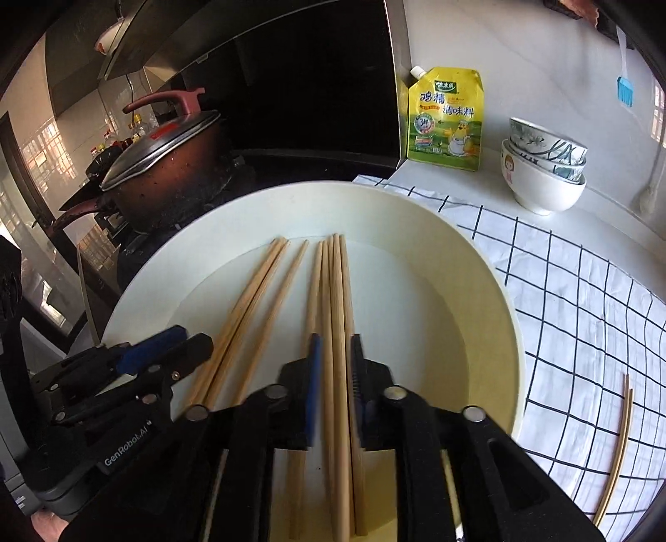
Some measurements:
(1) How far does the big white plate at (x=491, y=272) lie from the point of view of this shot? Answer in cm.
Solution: 12.6
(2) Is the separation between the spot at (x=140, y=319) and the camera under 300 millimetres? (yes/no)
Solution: yes
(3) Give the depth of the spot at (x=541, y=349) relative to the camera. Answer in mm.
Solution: 162
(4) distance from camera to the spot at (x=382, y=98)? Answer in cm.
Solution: 30.2
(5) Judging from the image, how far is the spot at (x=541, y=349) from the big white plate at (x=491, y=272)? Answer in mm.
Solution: 116
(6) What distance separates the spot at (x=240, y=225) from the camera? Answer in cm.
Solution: 23.4
